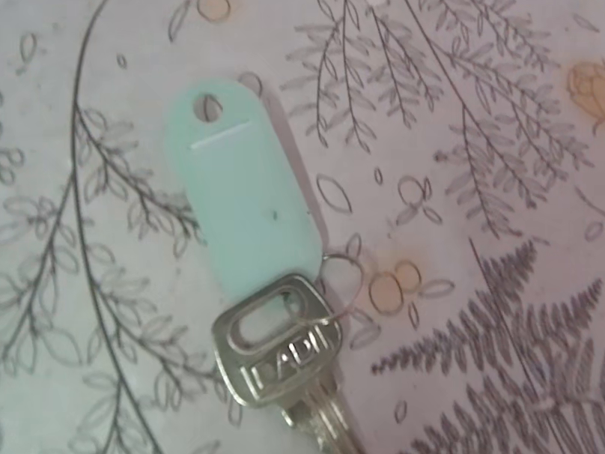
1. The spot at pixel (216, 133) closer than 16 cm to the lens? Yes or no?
Yes.
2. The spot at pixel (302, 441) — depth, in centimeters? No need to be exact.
Roughly 10 cm.
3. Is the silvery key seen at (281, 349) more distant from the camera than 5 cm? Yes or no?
Yes.
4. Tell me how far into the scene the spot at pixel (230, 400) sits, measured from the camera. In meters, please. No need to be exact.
Roughly 0.10 m.
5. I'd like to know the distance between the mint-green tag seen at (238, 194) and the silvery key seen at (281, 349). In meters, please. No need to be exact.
Roughly 0.03 m.
